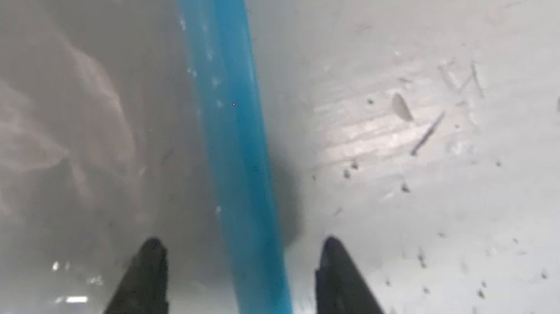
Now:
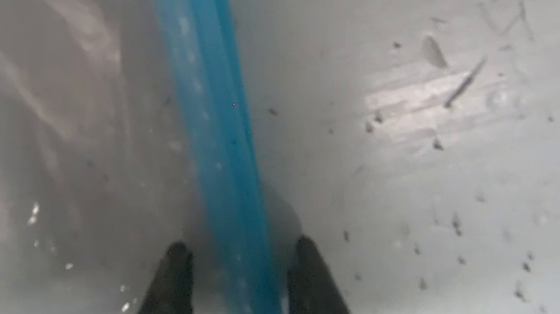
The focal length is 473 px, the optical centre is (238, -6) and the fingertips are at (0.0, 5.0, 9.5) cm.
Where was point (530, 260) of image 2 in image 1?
[484, 288]
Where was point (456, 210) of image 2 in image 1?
[421, 245]
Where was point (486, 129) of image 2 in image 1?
[445, 173]
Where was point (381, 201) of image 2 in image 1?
[357, 238]
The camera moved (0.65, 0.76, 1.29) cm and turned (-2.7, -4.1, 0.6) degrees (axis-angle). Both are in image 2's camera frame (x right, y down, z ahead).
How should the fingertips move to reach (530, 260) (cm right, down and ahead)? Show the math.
Same point in image 1: (484, 288)
Lens distortion: small
With the camera's turn undone = (484, 288) rotated by (2.7, 4.1, -0.6) degrees = (524, 266)
Shift in x = 524 - 530 = -6 px, too small to triangulate
Depth by eye ≈ 9.6 cm
Right of the camera ≈ 5.9 cm
Down from the camera ≈ 5.1 cm
From the fingertips = (right, down, depth) - fingertips = (5.9, 5.1, 9.6) - (0.0, 5.0, 9.5) = (5.9, 0.1, 0.1) cm
Is that point where the fingertips would close? no
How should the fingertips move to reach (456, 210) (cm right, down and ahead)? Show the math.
Same point in image 1: (421, 245)
Lens distortion: small, but non-square pixels can throw off triangulation
Depth by eye ≈ 9.4 cm
Right of the camera ≈ 4.3 cm
Down from the camera ≈ 4.0 cm
From the fingertips = (right, down, depth) - fingertips = (4.3, 4.0, 9.4) - (0.0, 5.0, 9.5) = (4.3, -1.0, -0.1) cm
Is that point where the fingertips would close? maybe
